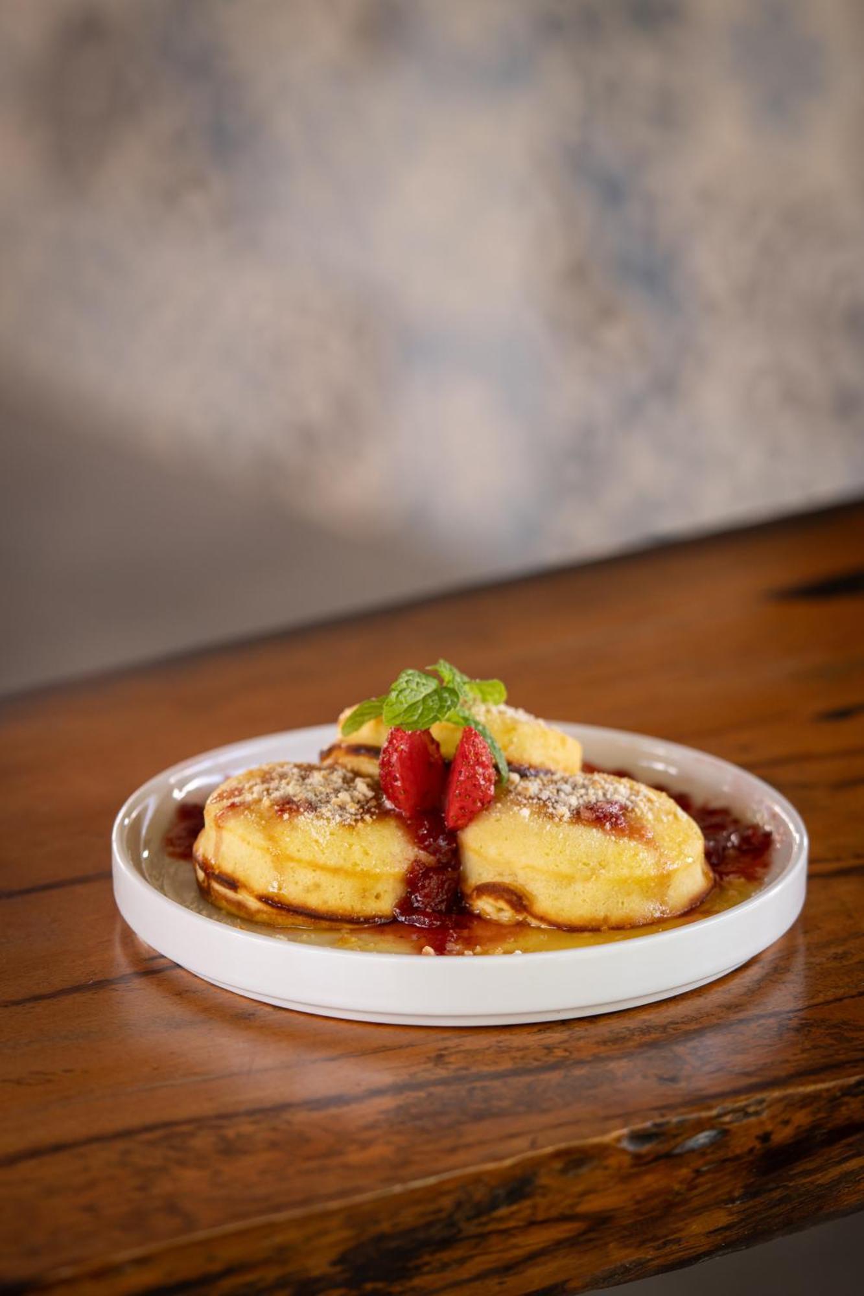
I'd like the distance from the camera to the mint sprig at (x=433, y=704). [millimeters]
about 730 mm
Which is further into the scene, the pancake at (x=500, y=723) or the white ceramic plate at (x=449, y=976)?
the pancake
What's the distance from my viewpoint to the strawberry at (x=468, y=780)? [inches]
about 27.9 in
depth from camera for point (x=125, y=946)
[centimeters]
about 73.2 cm
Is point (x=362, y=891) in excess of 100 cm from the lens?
nope
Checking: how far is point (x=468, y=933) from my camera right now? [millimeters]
about 689 mm
